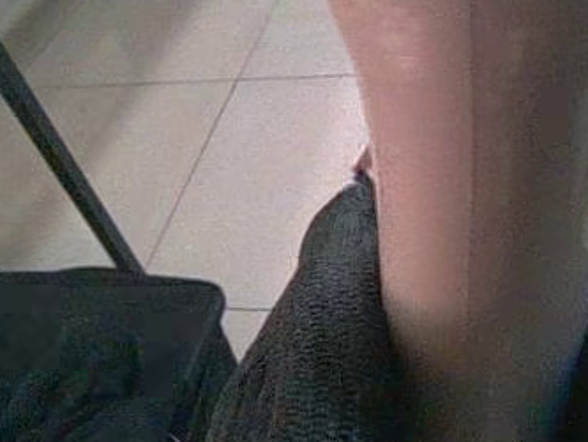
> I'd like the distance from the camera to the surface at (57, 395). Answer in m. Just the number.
0.677
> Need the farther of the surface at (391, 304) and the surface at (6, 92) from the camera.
surface at (6, 92)
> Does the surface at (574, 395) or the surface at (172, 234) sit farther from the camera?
surface at (172, 234)
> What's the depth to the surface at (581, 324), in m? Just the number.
0.063
